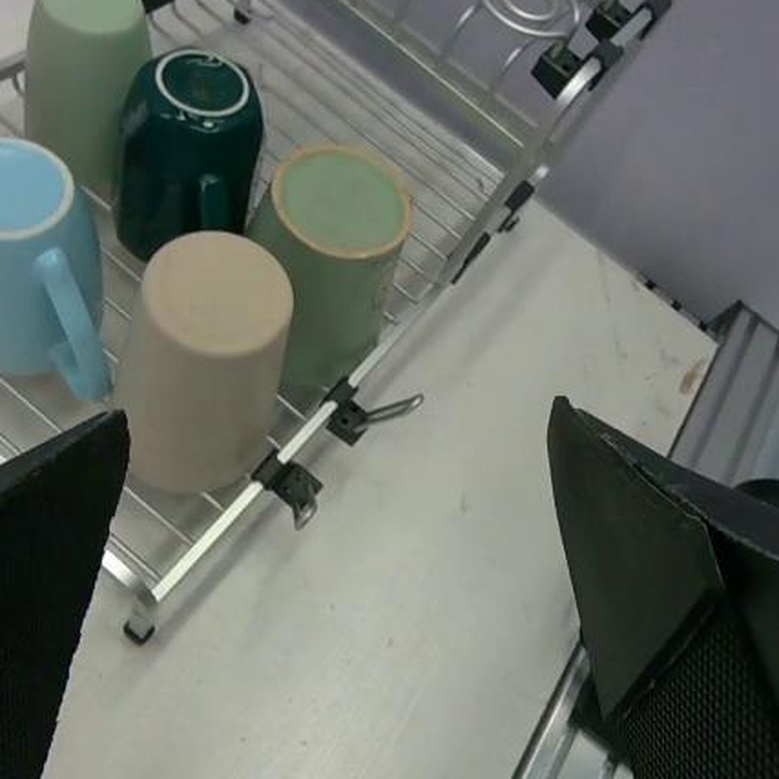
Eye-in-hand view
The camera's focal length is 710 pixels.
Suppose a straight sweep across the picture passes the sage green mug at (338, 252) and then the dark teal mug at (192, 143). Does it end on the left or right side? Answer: Left
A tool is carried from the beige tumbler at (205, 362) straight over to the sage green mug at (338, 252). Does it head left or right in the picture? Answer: Right
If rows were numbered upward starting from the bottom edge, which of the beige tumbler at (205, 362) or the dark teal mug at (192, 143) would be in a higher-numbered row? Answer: The dark teal mug
